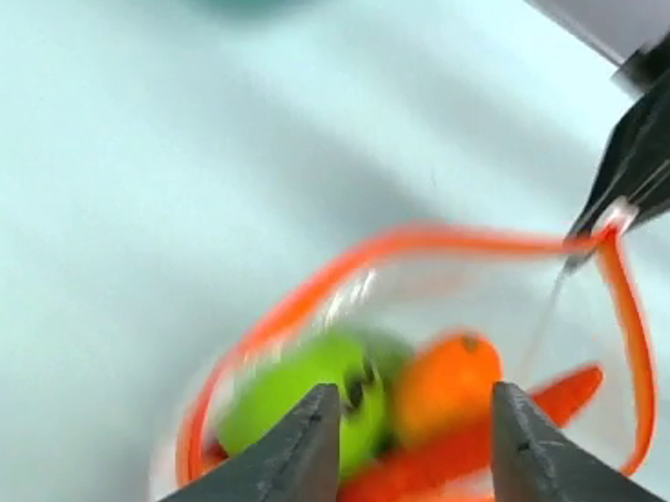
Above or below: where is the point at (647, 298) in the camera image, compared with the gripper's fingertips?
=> Above
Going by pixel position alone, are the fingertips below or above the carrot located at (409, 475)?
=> Above
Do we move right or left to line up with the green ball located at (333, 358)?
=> Left
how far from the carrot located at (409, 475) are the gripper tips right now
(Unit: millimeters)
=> 183 mm
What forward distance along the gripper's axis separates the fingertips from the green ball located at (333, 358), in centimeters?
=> 12.0 cm
